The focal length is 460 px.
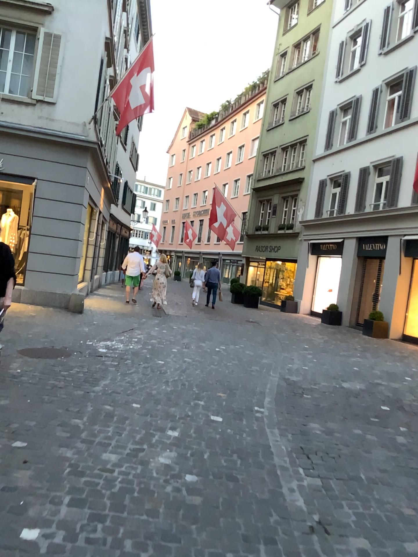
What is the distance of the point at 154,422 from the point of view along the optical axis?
12.7 ft

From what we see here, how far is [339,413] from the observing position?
500 centimetres

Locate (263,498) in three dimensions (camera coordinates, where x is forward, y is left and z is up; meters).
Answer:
(2.86, -0.34, -1.40)

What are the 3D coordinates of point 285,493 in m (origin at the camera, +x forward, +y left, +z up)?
(2.96, -0.49, -1.42)

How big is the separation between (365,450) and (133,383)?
2416 millimetres

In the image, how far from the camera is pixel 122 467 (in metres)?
2.93

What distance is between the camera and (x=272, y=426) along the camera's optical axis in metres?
4.30

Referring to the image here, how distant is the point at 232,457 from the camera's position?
342 cm

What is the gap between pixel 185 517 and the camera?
2.48 meters

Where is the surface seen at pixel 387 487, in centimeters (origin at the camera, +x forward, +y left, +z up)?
(327, -127, -152)

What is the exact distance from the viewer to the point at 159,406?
432 centimetres

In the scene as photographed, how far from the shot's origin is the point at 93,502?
8.09ft

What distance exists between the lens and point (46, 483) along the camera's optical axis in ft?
8.47

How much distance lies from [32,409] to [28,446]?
2.47 feet
